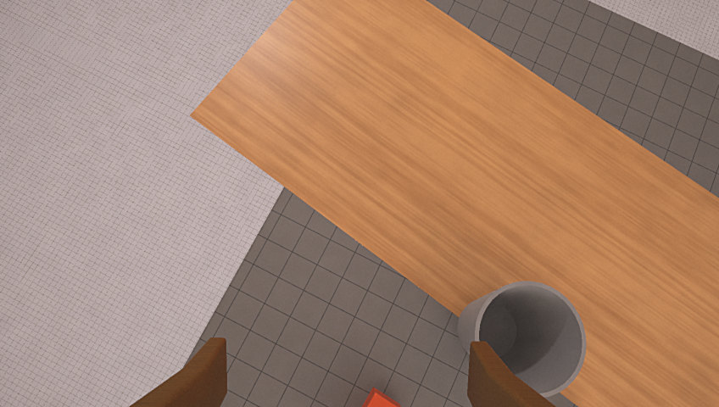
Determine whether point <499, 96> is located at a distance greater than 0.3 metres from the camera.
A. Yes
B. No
A
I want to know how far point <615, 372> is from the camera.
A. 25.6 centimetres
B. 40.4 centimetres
B
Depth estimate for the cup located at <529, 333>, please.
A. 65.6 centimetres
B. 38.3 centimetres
B
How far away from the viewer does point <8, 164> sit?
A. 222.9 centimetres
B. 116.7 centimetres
B
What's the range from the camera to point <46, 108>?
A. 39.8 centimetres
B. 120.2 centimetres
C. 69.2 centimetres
B
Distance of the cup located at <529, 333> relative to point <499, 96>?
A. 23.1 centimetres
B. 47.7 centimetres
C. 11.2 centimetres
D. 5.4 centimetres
A
